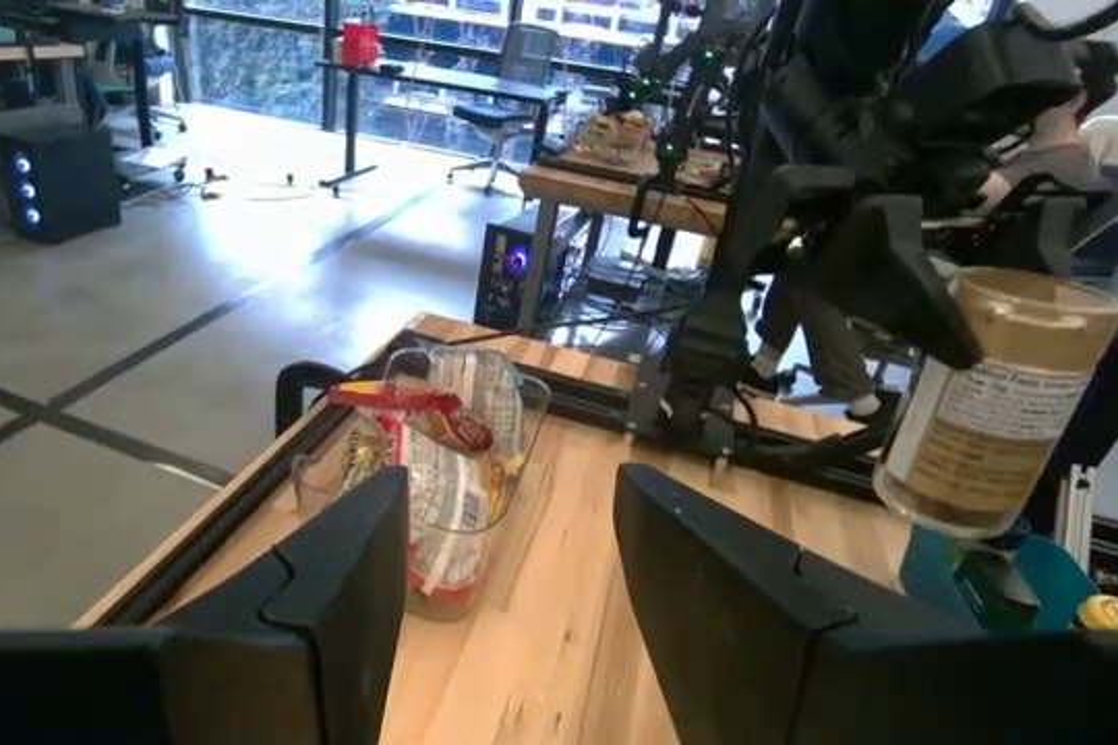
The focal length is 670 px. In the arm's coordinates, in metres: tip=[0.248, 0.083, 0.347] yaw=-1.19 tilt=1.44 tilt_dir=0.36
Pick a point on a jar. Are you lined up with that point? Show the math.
Jar: at (996, 404)
Where the gripper would land if lowered vertically: below the picture
Gap right in the picture: about 0.214 m
Gap up in the picture: about 0.147 m
Picture right, in the arm's axes = (cos(yaw), sin(yaw)) = (cos(-1.19), sin(-1.19)) = (0.372, -0.928)
Picture up, in the arm's axes = (-sin(yaw), cos(yaw)) = (0.928, 0.372)
Move = gap right * picture right + gap up * picture up = 0.214 * (0.372, -0.928) + 0.147 * (0.928, 0.372) = (0.216, -0.144) m
Target = tip + move = (0.248, 0.083) + (0.216, -0.144) = (0.464, -0.061) m
Length of the move = sqrt(0.216^2 + (-0.144)^2) = 0.260 m
Lined up (within 0.02 m)? 0.260 >= 0.02, so no
